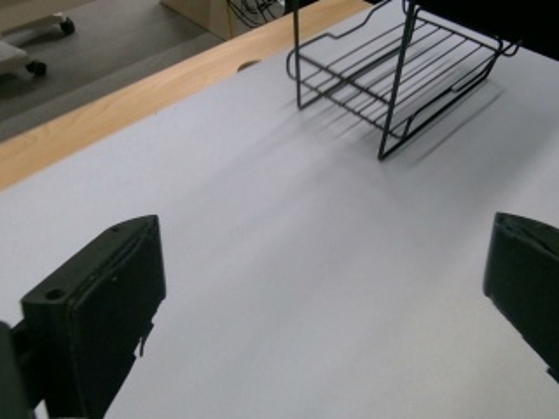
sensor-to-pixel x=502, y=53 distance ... 43.7 cm.
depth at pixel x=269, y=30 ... 53.2 cm.
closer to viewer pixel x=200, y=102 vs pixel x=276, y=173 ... Pixel x=276, y=173.
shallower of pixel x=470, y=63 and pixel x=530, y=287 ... Pixel x=530, y=287.
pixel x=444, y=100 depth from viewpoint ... 40.0 cm.
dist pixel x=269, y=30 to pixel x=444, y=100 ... 26.8 cm.
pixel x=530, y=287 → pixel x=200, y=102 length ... 38.2 cm.
